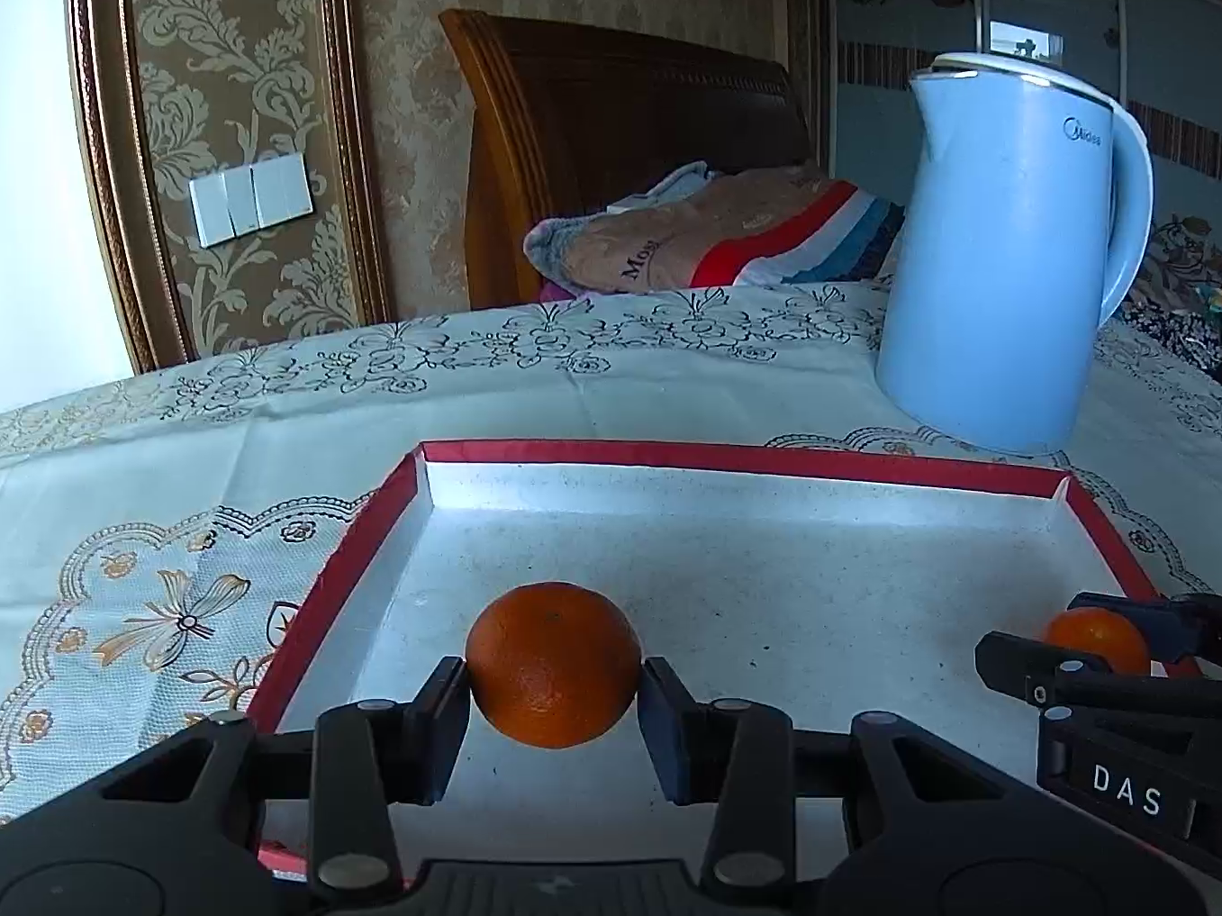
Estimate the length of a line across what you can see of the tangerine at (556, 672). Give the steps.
True size: about 3.7 cm
Opposite edges: (537, 583), (572, 744)
Apparent size = sqrt((572 - 537)^2 + (744 - 583)^2) = 165 px
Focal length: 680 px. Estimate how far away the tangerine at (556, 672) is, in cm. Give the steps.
Depth = focal length * true size / apparent size = 680 * 3.7 / 165 = 15.2 cm
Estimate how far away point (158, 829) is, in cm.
6.0
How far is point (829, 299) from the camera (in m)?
0.56
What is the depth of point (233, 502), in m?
0.33
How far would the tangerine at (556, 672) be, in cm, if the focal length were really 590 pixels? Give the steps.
Depth = focal length * true size / apparent size = 590 * 3.7 / 165 = 13.2 cm
